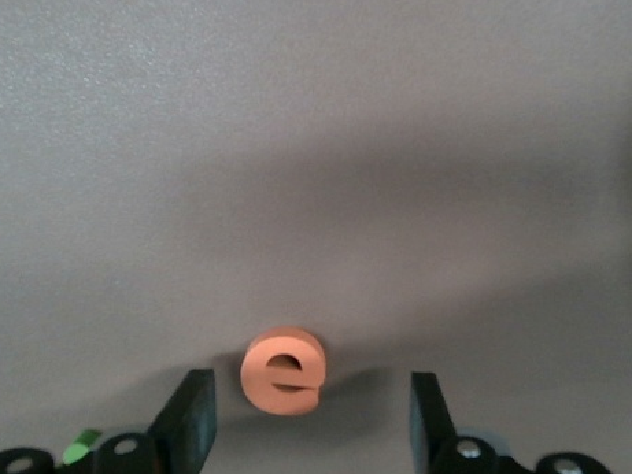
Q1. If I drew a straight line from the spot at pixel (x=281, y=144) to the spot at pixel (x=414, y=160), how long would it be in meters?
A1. 0.040

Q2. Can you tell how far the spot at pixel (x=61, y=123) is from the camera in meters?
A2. 0.156

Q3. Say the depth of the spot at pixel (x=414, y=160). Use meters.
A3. 0.157

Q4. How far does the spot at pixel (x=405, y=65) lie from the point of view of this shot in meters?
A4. 0.152

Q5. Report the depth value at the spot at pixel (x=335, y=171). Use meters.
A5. 0.158

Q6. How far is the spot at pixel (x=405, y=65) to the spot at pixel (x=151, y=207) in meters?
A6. 0.086

